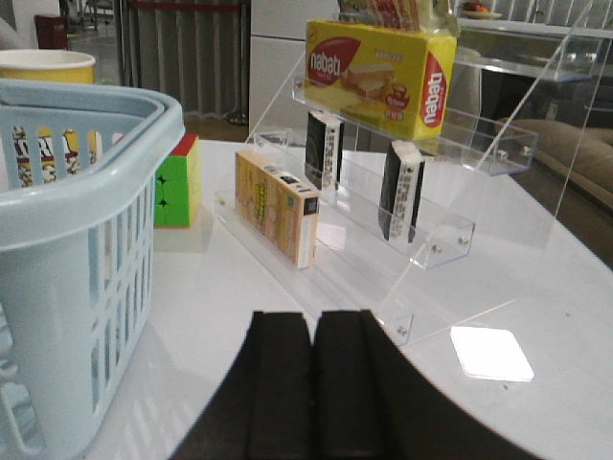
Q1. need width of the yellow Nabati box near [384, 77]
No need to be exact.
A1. 95 mm

